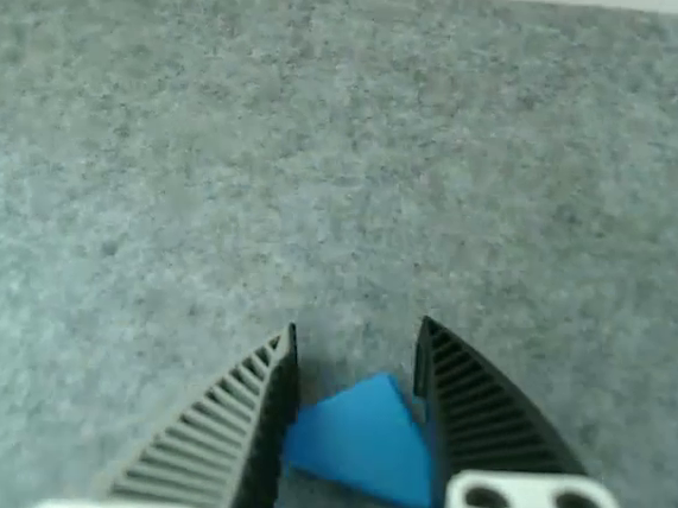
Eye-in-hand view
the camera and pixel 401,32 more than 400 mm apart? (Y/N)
N
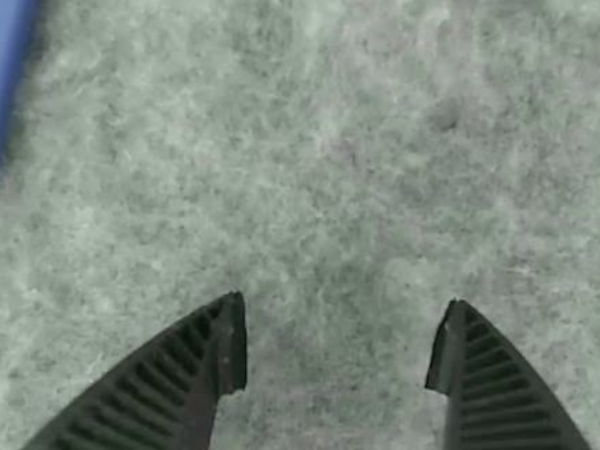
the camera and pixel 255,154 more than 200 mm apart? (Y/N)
N
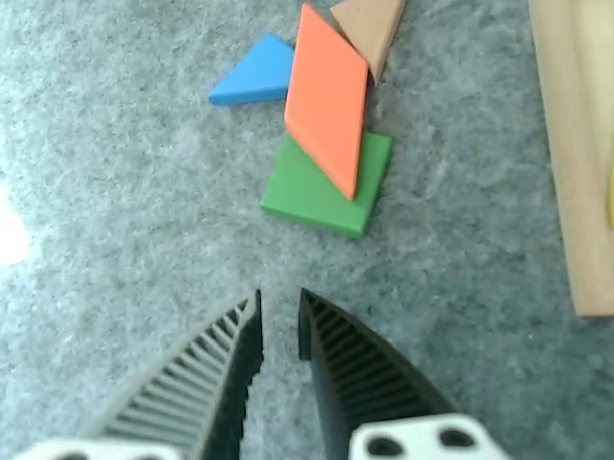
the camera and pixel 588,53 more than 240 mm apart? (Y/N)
N
